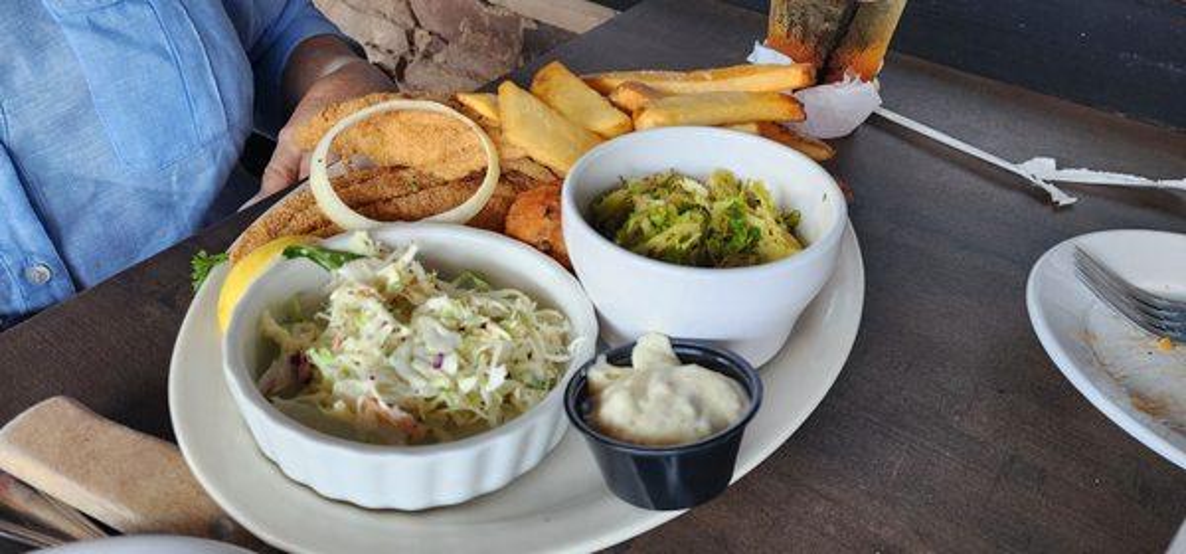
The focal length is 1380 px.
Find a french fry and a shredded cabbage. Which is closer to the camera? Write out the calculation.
French fry: at (712, 80), depth ≈ 61.8 cm
Shredded cabbage: at (410, 353), depth ≈ 46.8 cm
Compare the depths: 46.8 < 61.8
Closer: shredded cabbage
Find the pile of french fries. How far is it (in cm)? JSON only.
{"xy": [643, 105], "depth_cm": 58.4}
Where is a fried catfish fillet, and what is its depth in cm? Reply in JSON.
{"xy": [384, 204], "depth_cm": 55.6}
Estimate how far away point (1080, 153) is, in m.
0.682
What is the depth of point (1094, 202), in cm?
64.2
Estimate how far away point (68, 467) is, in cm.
44.5
